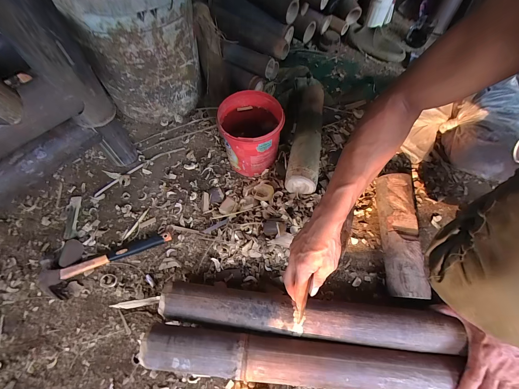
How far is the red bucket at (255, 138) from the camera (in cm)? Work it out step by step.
Endpoints: (250, 90), (250, 176)
Actual size ≈ 20.6 cm
Size in pixels = 176 - 90 = 86 px
Focal length ≈ 230 px
Depth = focal length × actual size / size in pixels = 230 × 20.6 / 86 = 55.1 cm
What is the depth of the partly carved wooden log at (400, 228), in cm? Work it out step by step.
Endpoints: (388, 173), (410, 298)
Actual size ≈ 28.1 cm
Size in pixels = √((410 - 388)² + (298 - 173)²) = 127 px
Depth = focal length × actual size / size in pixels = 230 × 28.1 / 127 = 50.9 cm
